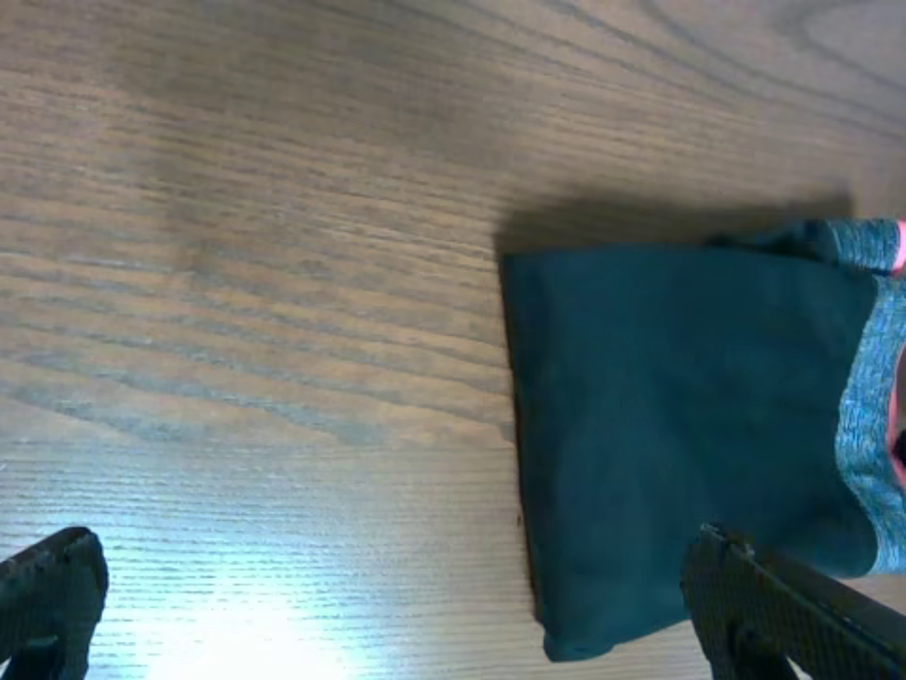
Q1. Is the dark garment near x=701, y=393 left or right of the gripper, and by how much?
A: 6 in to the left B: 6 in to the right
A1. B: 6 in to the right

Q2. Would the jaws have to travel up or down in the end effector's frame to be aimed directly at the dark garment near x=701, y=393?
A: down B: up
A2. A: down

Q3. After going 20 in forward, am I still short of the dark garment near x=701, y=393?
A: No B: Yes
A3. A: No

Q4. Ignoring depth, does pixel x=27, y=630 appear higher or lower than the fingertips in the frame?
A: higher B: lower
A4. B: lower

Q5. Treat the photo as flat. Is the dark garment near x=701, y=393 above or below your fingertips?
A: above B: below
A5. A: above

